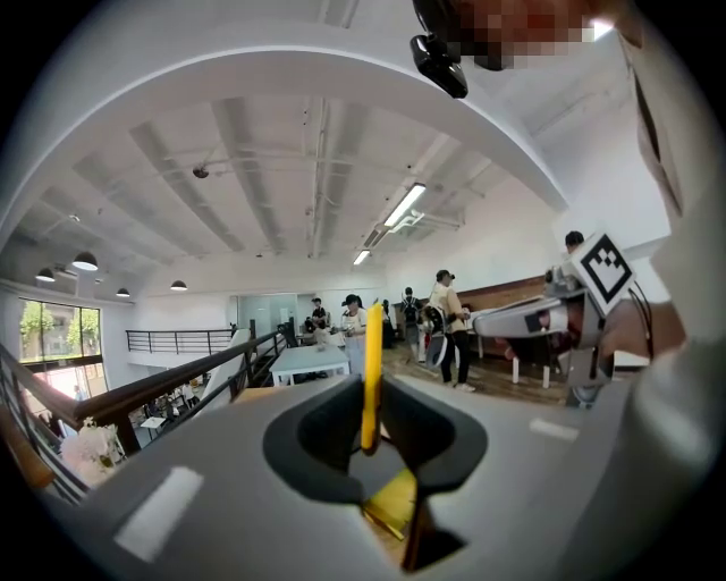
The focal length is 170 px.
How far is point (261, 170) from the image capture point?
2.140m

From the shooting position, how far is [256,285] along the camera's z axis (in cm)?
529.1

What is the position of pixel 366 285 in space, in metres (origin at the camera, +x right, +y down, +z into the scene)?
(-0.054, -0.167, 6.142)

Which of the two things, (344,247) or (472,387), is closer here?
(472,387)

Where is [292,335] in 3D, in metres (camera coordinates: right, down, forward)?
(-1.477, 0.879, 3.092)

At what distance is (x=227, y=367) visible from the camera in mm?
3076

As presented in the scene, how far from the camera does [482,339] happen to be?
3.119 m

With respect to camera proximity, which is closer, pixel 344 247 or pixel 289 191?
pixel 289 191

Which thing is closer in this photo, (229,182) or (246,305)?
(229,182)

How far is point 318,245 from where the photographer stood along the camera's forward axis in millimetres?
4955

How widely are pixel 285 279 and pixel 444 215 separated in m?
5.196

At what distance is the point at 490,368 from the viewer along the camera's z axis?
8.162 feet

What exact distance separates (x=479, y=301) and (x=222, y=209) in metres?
5.974

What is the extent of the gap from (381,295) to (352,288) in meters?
1.113

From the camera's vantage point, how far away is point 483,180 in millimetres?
2444

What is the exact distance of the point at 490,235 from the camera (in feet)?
9.122

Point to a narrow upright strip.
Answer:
(370, 375)

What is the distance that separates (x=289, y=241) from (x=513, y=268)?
18.582 ft
